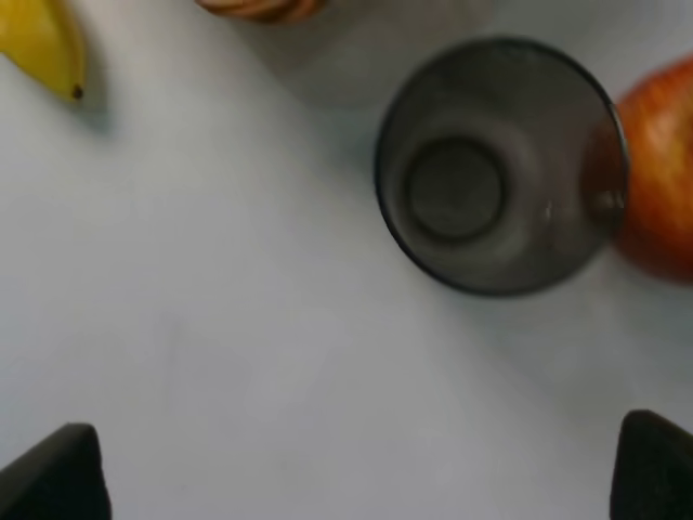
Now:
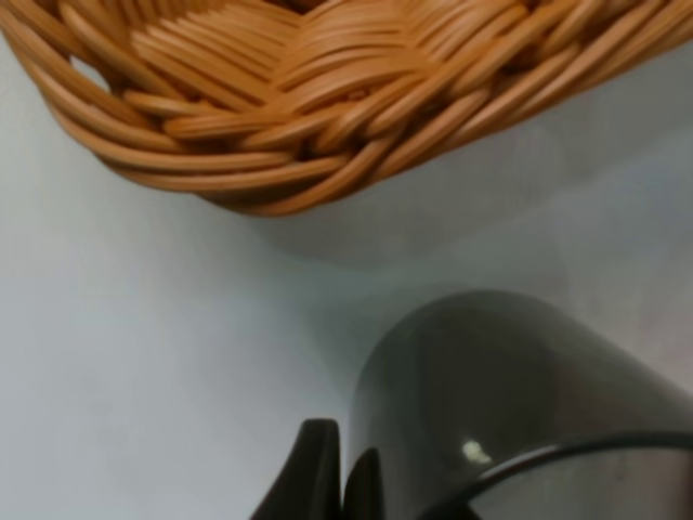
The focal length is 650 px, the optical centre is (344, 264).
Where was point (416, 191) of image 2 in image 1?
[388, 51]
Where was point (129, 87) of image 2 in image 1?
out of view
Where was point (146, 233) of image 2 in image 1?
[235, 105]
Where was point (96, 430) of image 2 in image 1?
[225, 230]
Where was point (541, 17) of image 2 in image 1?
out of view
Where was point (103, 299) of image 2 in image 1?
[217, 149]
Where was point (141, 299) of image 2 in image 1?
[238, 146]
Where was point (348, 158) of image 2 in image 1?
out of view
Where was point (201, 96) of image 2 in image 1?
out of view
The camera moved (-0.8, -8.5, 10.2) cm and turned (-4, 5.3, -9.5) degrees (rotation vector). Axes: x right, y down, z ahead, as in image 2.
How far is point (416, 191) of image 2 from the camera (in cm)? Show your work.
In image 1: (388, 51)
Lens distortion: small
Without the rotation = (388, 51) rotated by (4, -5.3, 9.5) degrees = (367, 6)
Parallax in y = 6 - 191 = -185 px
Pixels from centre = 6 - 264 = -258 px
Depth = (focal length × move down - pixels from centre × move ahead) / parallax = (650 × (-8.5) - (-258) × 10.2) / (-185) = (-5525 - (-2631.6)) / (-185) = -2893.4 / (-185) = 15.6 cm
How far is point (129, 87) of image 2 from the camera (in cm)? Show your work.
In image 1: out of view, so can't triangulate
Depth ≈ 9.8 cm
